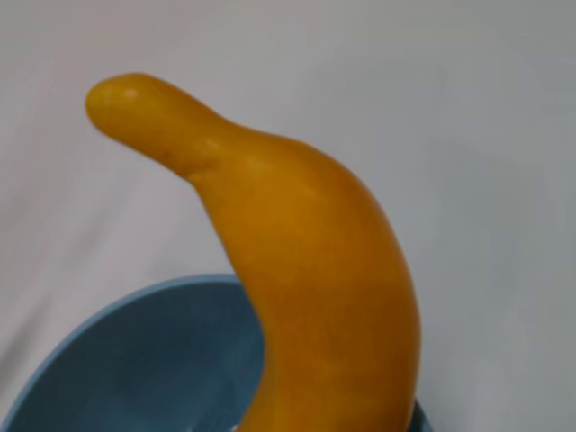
1. Tell me how far into the scene the spot at (489, 63) sits, measured from the camera. Measure in centimeters.
Maybe 35.3 centimeters.
2. what is distance of the spot at (41, 57) to the camera
Measure in centimeters.
Around 49.2 centimeters.
3. If I'm looking through this camera, how far away is the spot at (175, 258) (centimeters)?
About 34.7 centimeters from the camera.
4. Distance of the spot at (495, 413) from the lens (centimeters)?
25.1 centimeters.
5. The spot at (528, 88) is how far from the camera (centimeters)?
The spot at (528, 88) sits about 33.5 centimeters away.
6. Depth reading at the spot at (113, 66) (centimeters)?
I'd estimate 46.4 centimeters.
7. From the camera's point of view, is the spot at (52, 65) more than 110 centimeters away? Reply YES or NO.
NO
